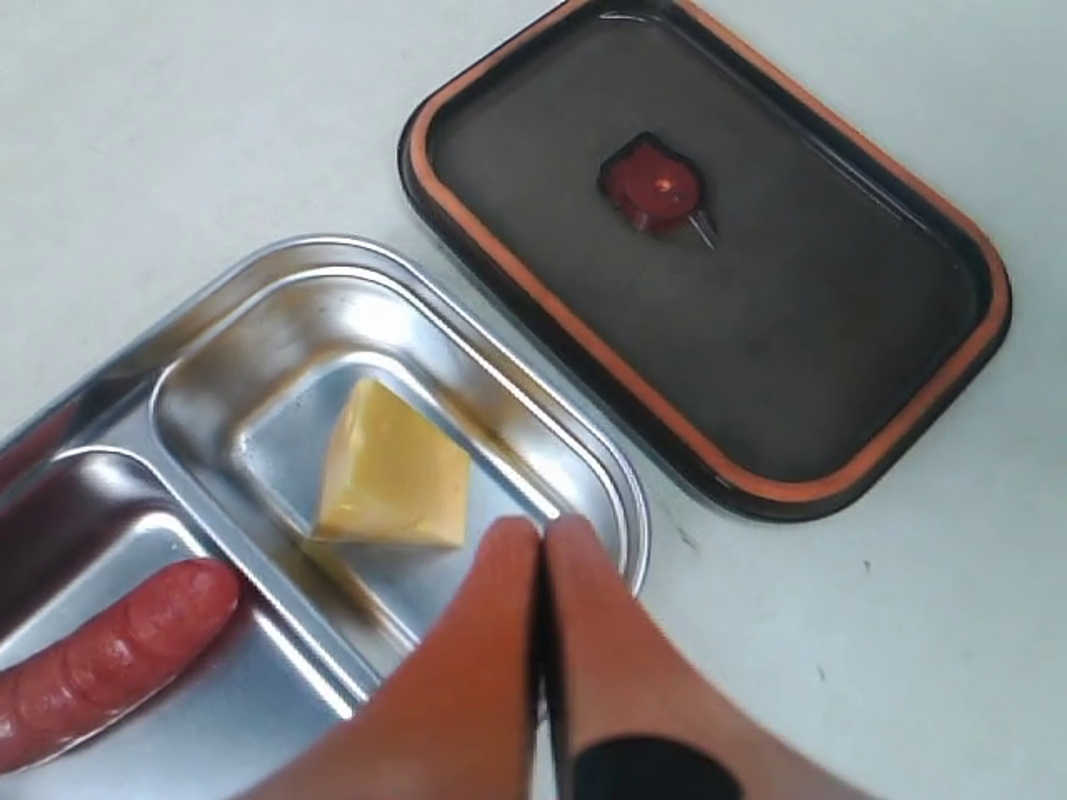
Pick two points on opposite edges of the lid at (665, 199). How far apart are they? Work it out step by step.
Real size ≈ 22.1 cm
Edge pixels: (502, 47), (918, 434)
Apparent size = √((918 − 502)² + (434 − 47)²) = 568 px
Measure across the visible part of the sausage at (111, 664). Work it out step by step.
Real size ≈ 2.7 cm
Edge pixels: (85, 623), (137, 703)
Apparent size = √((137 − 85)² + (703 − 623)²) = 95 px
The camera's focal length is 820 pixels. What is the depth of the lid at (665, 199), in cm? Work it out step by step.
Distance from the camera = focal length × real size / apparent size = 820 × 22.1 / 568 = 31.9 cm
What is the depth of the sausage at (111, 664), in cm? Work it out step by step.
Distance from the camera = focal length × real size / apparent size = 820 × 2.7 / 95 = 23.3 cm
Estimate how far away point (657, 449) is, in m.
0.28
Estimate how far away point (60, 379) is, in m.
0.29
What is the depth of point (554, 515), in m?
0.28
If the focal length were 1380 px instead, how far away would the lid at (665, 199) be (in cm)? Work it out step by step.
Distance from the camera = focal length × real size / apparent size = 1380 × 22.1 / 568 = 53.7 cm
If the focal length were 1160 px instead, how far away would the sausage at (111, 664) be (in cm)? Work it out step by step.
Distance from the camera = focal length × real size / apparent size = 1160 × 2.7 / 95 = 33.0 cm
